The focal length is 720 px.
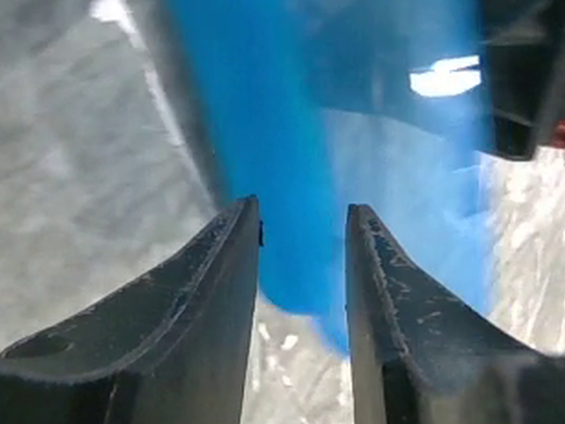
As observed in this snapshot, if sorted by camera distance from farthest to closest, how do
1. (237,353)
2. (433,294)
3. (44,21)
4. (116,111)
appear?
(116,111) > (44,21) > (237,353) > (433,294)

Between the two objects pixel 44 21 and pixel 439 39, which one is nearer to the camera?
pixel 439 39

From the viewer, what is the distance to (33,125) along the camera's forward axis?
7.95 inches

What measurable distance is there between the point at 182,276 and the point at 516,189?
339 mm

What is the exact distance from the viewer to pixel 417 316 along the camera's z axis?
0.09 m

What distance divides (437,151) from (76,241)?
0.11 meters

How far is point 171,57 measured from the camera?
0.737ft

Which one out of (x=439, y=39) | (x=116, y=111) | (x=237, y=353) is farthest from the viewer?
(x=116, y=111)

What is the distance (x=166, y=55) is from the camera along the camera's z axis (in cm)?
22.3

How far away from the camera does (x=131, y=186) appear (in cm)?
23.0

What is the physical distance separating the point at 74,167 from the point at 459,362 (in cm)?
16.4

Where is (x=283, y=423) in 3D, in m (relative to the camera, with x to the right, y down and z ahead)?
(0.001, 0.090, 0.321)

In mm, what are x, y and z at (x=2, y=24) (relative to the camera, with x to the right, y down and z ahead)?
(-73, -49, 187)

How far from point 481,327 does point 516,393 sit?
5.2 centimetres

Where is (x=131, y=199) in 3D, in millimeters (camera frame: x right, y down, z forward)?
(-48, -5, 231)

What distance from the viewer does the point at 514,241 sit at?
0.42m

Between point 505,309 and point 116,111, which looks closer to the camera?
point 116,111

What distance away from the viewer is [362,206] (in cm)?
14.6

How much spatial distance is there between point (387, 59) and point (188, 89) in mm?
84

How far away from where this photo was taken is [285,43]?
172 mm

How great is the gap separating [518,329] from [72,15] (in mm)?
360

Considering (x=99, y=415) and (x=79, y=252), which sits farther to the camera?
(x=79, y=252)

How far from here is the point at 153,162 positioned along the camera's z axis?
0.23 m
